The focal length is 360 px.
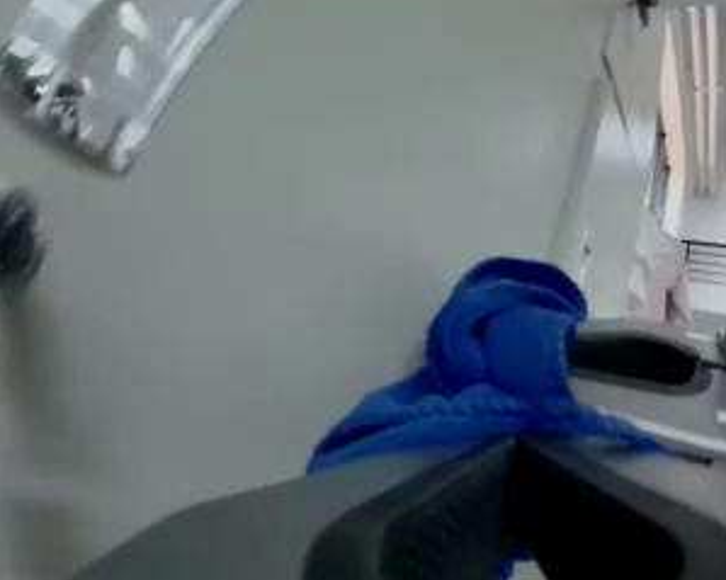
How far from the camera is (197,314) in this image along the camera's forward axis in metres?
0.110

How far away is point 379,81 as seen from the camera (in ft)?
0.420

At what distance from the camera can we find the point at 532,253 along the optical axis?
222 millimetres

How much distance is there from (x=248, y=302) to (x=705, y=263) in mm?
7081

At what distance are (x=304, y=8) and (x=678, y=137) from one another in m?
5.935

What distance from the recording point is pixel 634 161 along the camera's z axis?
0.361 m

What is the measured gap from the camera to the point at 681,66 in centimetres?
268.3

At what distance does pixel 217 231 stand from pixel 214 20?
59mm

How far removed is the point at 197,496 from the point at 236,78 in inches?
4.91

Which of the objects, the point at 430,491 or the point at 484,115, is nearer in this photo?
the point at 430,491

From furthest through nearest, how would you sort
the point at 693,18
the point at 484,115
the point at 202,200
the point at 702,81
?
the point at 702,81
the point at 693,18
the point at 484,115
the point at 202,200

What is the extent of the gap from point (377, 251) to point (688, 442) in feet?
0.413

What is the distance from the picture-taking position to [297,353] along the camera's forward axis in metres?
0.131

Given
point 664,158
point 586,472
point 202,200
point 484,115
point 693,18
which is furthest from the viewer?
point 664,158

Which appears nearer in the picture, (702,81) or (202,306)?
(202,306)

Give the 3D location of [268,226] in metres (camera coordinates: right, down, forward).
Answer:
(-0.029, -0.019, 0.117)

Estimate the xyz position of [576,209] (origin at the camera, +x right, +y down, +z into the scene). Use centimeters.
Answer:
(16.0, -6.1, 24.2)

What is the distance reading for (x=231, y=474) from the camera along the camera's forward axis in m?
0.122

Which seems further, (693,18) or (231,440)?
(693,18)

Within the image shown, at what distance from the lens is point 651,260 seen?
0.930 m

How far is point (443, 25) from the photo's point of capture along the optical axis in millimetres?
138

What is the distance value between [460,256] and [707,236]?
6.939m

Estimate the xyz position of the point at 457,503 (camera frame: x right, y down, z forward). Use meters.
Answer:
(0.019, 0.051, 0.080)
